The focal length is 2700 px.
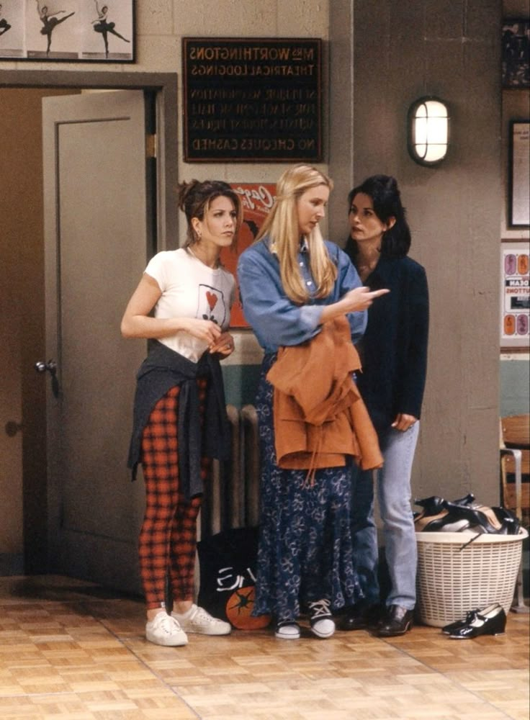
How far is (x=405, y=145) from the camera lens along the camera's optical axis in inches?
399

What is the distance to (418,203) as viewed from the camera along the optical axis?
10141mm

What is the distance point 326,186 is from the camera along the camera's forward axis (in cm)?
902

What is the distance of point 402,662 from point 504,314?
144 inches

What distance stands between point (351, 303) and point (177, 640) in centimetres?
129

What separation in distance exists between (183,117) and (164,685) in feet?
9.41

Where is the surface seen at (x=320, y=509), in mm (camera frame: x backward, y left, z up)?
(-8961, -183, -497)

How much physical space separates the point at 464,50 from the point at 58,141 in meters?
1.80

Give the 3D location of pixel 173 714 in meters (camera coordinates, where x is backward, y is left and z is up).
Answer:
(-7.32, 0.25, -0.96)

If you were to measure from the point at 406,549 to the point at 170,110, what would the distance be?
1.92m

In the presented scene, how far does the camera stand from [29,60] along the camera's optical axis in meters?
9.84

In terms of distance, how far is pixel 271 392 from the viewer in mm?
9094

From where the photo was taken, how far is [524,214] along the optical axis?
11.9 metres

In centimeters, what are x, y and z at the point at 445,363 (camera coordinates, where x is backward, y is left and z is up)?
(-1027, -69, -1)

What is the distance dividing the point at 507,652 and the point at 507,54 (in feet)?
11.7

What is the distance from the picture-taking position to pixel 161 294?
9125mm

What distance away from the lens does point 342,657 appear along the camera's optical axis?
8703mm

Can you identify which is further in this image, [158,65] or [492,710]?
[158,65]

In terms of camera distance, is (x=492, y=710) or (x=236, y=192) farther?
(x=236, y=192)

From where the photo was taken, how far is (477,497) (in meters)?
10.3
